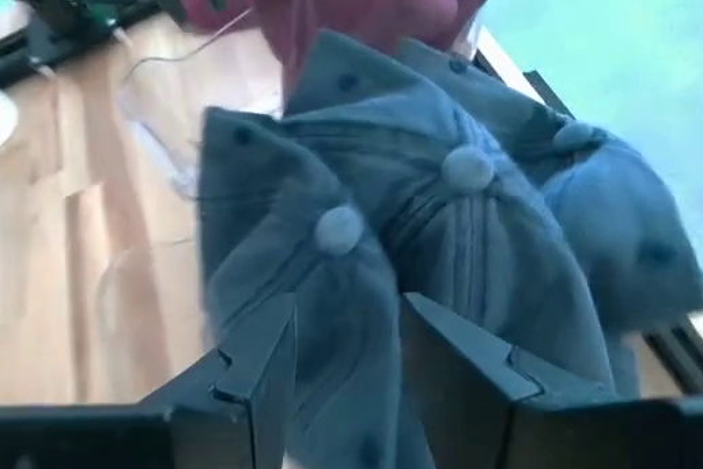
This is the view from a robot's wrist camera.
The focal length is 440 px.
<question>Going by the picture from the wrist, should the gripper shift up or shift down to point at the fabric at [420, 185]?</question>
<answer>up</answer>
<question>How far must the jaws travel forward to reach the level of the fabric at [420, 185] in inches? Number only.</question>
<answer>2.5</answer>
<question>Tell me the sideways distance I'd have to cover to line up with the fabric at [420, 185]. Give it in inches.</question>
<answer>1.1 right</answer>
